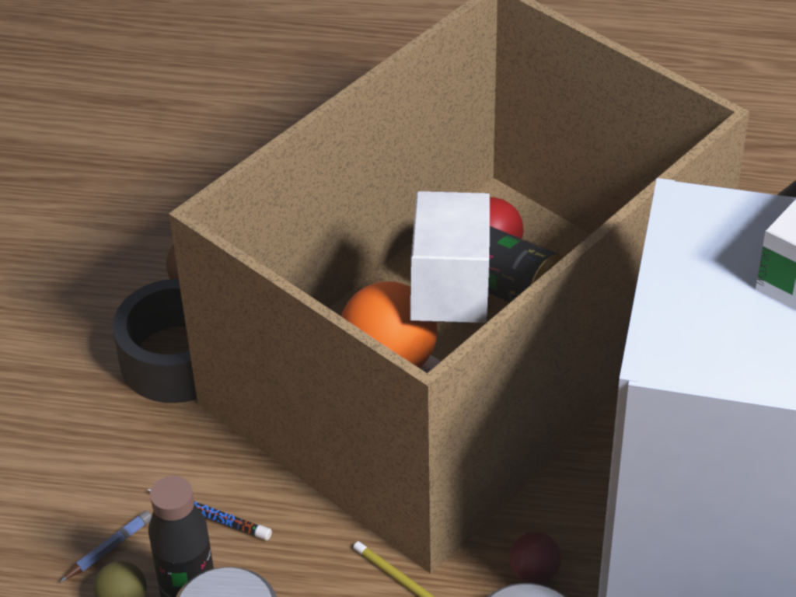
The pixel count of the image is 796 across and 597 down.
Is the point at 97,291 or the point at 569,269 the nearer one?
the point at 569,269

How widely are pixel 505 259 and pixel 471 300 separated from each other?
0.524 feet

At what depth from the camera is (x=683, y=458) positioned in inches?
47.02

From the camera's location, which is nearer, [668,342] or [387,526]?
[668,342]

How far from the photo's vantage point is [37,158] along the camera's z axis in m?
1.772

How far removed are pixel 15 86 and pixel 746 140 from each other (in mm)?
717

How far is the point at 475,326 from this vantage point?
5.269ft

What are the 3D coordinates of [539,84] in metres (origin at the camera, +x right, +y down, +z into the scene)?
(0.122, -0.185, 1.612)

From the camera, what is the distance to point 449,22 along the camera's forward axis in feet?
5.079

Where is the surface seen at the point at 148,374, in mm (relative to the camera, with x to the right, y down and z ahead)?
(-205, 62, 1535)

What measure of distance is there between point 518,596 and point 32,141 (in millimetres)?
709

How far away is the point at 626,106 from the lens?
1.548 metres

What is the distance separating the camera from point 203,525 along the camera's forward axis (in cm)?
134.3

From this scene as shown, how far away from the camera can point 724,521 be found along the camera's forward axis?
1.231 m

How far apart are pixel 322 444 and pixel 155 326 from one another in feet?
0.803

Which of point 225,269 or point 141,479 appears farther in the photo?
point 141,479

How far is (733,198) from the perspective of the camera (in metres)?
1.269
